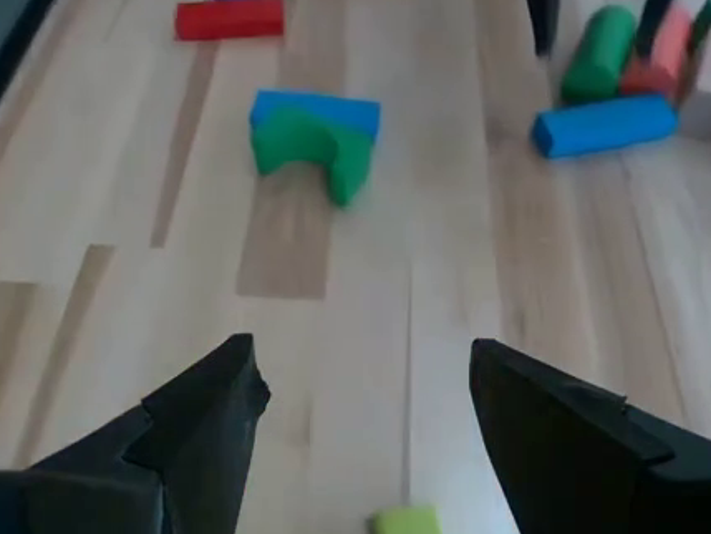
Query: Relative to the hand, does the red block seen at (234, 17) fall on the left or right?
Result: Left
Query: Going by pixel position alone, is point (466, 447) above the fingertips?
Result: No
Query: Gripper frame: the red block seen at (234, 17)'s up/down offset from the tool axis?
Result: 3.4 inches up
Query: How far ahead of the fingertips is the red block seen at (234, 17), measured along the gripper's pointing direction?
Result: 12.3 inches
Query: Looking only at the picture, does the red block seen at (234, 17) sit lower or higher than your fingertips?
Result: Higher
